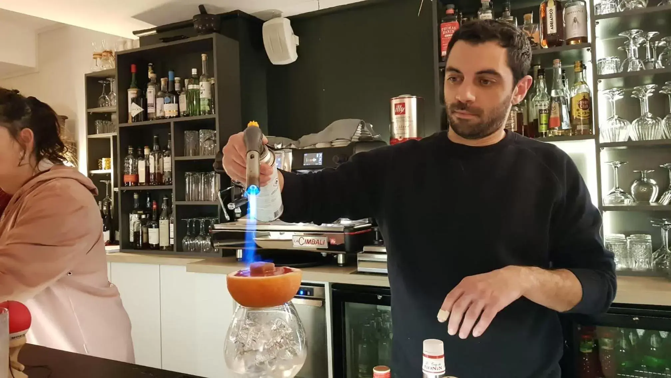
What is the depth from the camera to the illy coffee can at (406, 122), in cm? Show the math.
Edges: (404, 94), (404, 141)
Actual span parallel to the image plane ≈ 21.2 cm
Span in the image = 141 − 94 = 47 px
Focal length ≈ 480 px
Depth = focal length × actual span ÷ span in the image = 480 × 21.2 ÷ 47 = 216.5 cm
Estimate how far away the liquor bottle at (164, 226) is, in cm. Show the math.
Edges: (164, 197), (164, 249)
Actual span parallel to the image plane ≈ 29.7 cm
Span in the image = 249 − 197 = 52 px
Depth = focal length × actual span ÷ span in the image = 480 × 29.7 ÷ 52 = 274.2 cm
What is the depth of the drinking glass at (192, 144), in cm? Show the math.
Edges: (191, 130), (191, 156)
Actual span parallel to the image plane ≈ 14.6 cm
Span in the image = 156 − 130 = 26 px
Depth = focal length × actual span ÷ span in the image = 480 × 14.6 ÷ 26 = 269.5 cm
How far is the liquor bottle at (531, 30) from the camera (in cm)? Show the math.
Edges: (524, 14), (539, 46)
Actual span parallel to the image plane ≈ 14.6 cm
Span in the image = √((539 − 524)² + (46 − 14)²) = 35 px
Depth = focal length × actual span ÷ span in the image = 480 × 14.6 ÷ 35 = 200.2 cm
